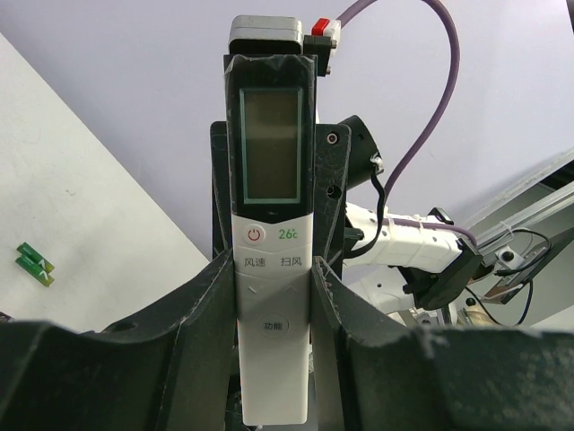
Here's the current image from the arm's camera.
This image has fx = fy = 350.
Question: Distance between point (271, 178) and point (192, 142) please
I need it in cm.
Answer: 62.7 centimeters

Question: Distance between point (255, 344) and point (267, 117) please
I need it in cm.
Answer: 8.9 centimeters

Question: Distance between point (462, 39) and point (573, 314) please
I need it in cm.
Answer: 149.7 centimeters

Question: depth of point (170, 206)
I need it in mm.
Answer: 755 millimeters

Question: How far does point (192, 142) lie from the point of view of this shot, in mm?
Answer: 705 millimeters

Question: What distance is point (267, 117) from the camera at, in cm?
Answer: 11.6 centimeters

